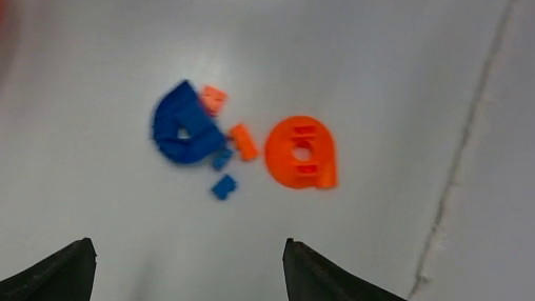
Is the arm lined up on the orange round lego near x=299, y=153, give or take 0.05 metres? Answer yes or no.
No
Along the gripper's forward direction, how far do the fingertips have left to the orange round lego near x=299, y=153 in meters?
0.112 metres or so.
